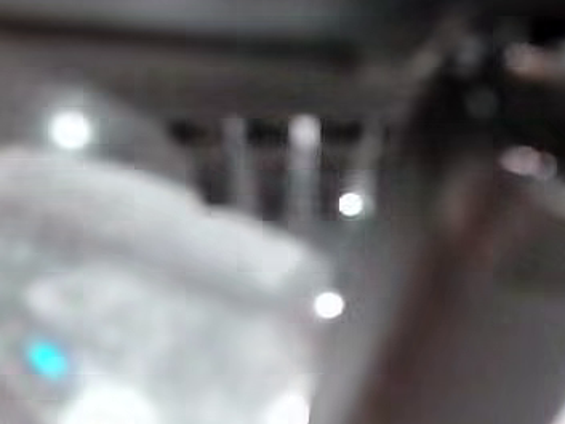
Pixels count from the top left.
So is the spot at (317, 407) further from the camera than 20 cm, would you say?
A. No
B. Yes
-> A
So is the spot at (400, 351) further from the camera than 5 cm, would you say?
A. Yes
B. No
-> A
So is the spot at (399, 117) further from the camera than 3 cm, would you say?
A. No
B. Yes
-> B
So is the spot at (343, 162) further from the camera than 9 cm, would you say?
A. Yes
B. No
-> A
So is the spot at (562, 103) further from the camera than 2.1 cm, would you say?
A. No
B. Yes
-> B
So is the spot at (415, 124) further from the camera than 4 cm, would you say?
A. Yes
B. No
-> A
